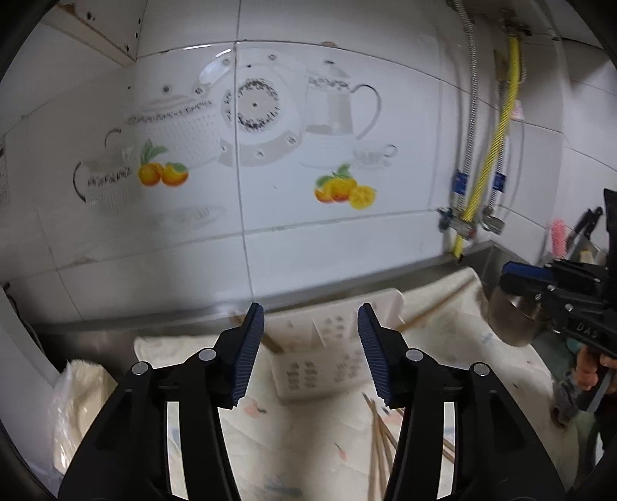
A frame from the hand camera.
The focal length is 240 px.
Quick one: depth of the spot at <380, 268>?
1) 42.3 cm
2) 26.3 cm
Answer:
1)
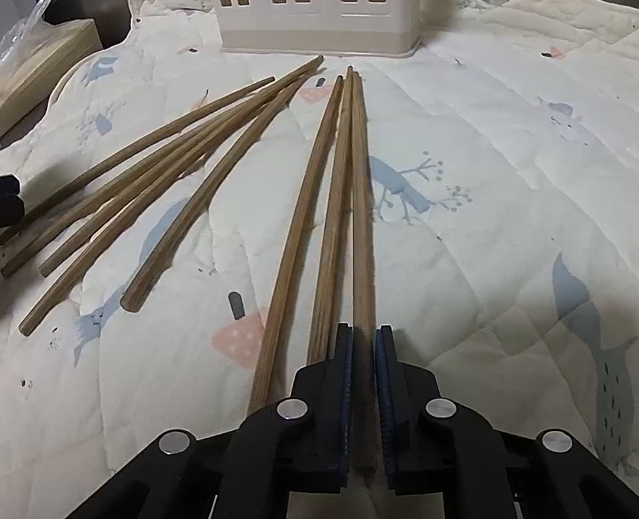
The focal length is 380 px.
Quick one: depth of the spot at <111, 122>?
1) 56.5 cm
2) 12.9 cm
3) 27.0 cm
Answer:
3)
